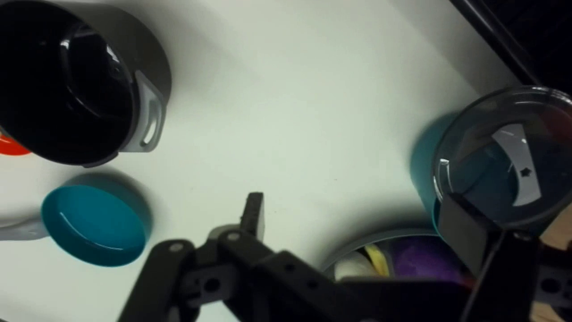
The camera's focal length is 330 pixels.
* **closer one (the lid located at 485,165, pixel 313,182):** the lid located at 485,165
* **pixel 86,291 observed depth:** 45.8 centimetres
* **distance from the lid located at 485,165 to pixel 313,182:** 16.2 centimetres
